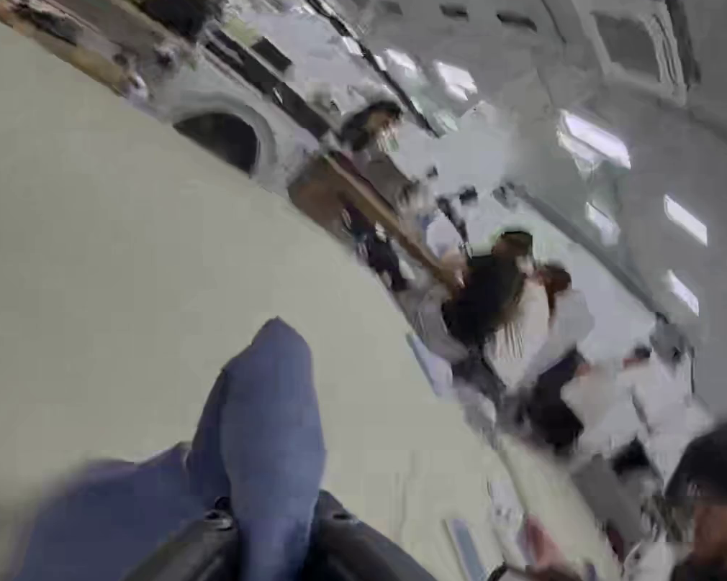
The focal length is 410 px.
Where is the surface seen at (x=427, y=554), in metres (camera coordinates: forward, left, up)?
(0.413, -0.088, -0.301)

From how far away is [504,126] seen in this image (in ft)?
21.289

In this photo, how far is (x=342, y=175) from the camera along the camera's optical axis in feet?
4.931

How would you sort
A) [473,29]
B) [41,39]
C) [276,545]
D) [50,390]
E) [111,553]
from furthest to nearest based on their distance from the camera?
[473,29] → [41,39] → [50,390] → [111,553] → [276,545]

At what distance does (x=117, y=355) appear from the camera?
267 mm

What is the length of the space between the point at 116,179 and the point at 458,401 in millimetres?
960

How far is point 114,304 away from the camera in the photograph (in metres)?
0.302

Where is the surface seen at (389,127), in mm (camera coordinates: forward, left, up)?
(2208, -174, 909)

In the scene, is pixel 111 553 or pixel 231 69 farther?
pixel 231 69

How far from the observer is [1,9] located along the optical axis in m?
0.928

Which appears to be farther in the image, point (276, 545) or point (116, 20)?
point (116, 20)

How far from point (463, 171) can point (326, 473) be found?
22.649ft

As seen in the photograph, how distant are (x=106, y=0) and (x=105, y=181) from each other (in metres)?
0.896

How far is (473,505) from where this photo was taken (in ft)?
2.082

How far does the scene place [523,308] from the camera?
1946mm

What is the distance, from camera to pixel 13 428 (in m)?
0.158

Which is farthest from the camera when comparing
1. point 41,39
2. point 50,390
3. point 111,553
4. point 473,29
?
point 473,29

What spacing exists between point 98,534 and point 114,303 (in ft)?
0.669

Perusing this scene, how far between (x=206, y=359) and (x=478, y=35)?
8.609 metres

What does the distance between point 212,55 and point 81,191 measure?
3.148 feet

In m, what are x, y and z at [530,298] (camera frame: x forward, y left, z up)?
(1.966, -0.838, -0.029)

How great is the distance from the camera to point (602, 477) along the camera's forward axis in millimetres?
2917

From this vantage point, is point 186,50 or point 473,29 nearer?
point 186,50
